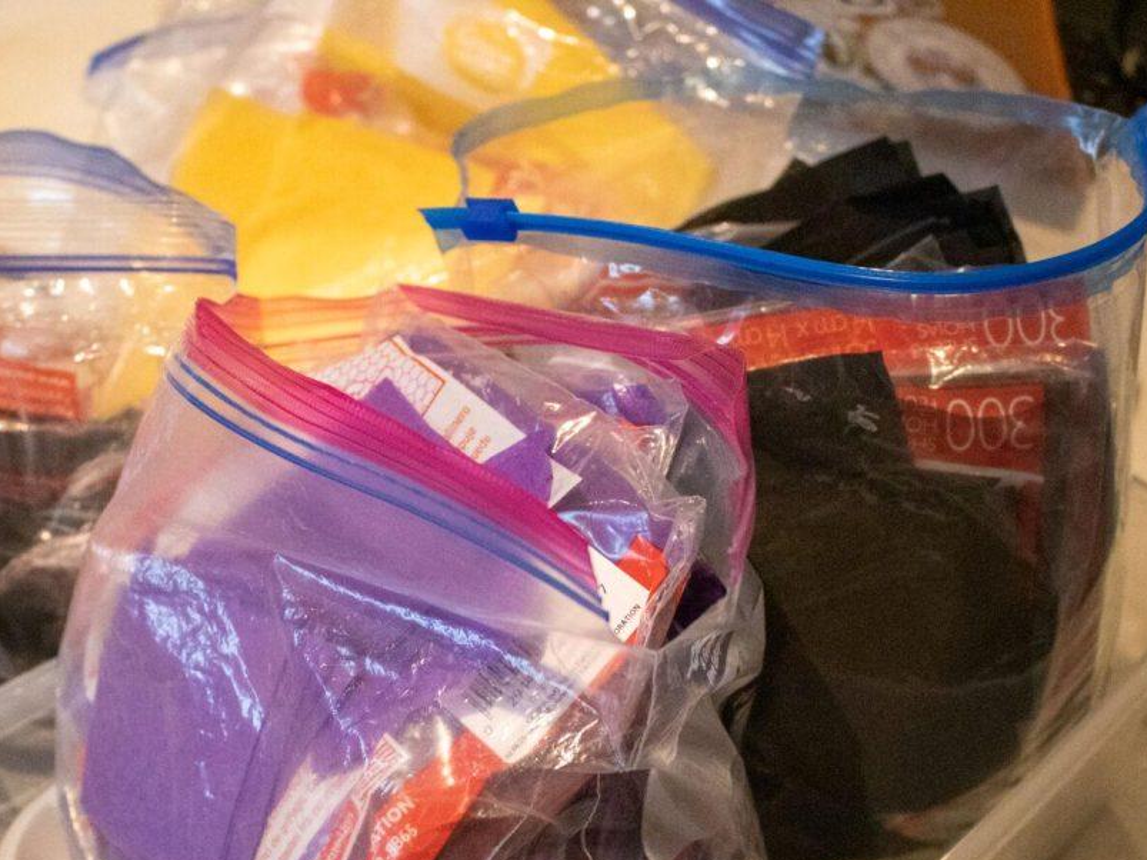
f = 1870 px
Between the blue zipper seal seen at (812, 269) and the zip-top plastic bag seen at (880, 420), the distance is 5.2 cm.
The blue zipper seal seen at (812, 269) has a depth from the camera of 57.3 cm.
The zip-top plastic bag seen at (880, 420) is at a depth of 58.3 cm.
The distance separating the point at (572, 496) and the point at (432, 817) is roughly 10.4 cm.
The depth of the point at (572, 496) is 54.4 cm.
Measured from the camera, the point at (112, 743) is 57.3 cm away.
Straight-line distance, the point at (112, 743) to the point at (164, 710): 2.5 cm.
